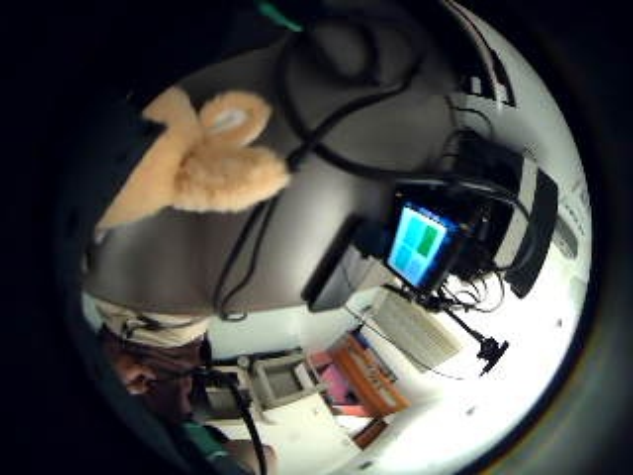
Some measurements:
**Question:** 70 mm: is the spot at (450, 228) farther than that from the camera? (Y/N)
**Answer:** Y

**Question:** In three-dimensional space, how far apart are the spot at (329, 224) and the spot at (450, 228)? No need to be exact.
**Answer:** ~129 mm

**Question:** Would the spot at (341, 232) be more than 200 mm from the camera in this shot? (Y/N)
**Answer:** N

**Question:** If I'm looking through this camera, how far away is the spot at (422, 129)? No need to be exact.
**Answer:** ~156 mm

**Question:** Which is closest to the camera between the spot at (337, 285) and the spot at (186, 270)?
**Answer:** the spot at (186, 270)

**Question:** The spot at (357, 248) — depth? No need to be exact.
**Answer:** ~178 mm

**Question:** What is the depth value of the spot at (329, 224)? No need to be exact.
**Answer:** ~155 mm

